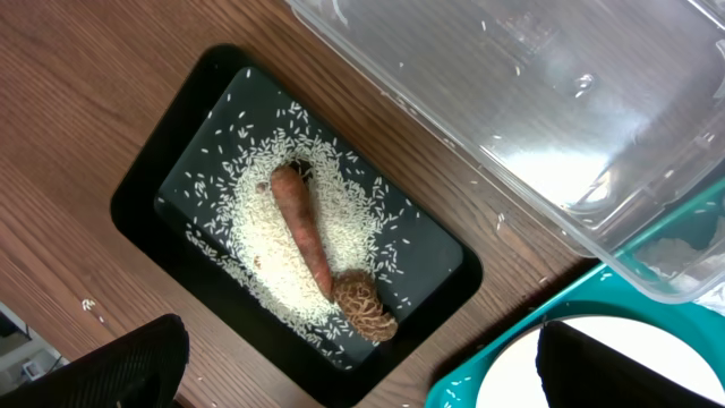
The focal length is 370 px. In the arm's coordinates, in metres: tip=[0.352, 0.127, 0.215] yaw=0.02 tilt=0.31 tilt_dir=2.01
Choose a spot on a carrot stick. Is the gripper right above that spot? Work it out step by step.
Carrot stick: at (290, 193)
Going straight down, the gripper lands at: (396, 201)
Error right in the image ≈ -0.085 m
Error up in the image ≈ 0.008 m
Image right, in the arm's axes = (cos(yaw), sin(yaw)) = (cos(0.02), sin(0.02)) = (1.000, 0.020)
Image up, in the arm's axes = (-sin(yaw), cos(yaw)) = (-0.020, 1.000)
Move = error right * image right + error up * image up = -0.085 * (1.000, 0.020) + 0.008 * (-0.020, 1.000) = (-0.085, 0.006) m
Goal = tip + move = (0.352, 0.127) + (-0.085, 0.006) = (0.267, 0.133) m
Distance to move = sqrt((-0.085)^2 + 0.006^2) = 0.085 m
Lined up (within 0.02 m)? 0.085 >= 0.02, so no
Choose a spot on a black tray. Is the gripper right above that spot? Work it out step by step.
Black tray: at (154, 213)
Going straight down, the gripper lands at: (396, 201)
Error right in the image ≈ -0.228 m
Error up in the image ≈ -0.018 m
Image right, in the arm's axes = (cos(yaw), sin(yaw)) = (cos(0.02), sin(0.02)) = (1.000, 0.020)
Image up, in the arm's axes = (-sin(yaw), cos(yaw)) = (-0.020, 1.000)
Move = error right * image right + error up * image up = -0.228 * (1.000, 0.020) + (-0.018) * (-0.020, 1.000) = (-0.228, -0.023) m
Goal = tip + move = (0.352, 0.127) + (-0.228, -0.023) = (0.124, 0.104) m
Distance to move = sqrt((-0.228)^2 + (-0.023)^2) = 0.229 m
Lined up (within 0.02 m)? 0.229 >= 0.02, so no
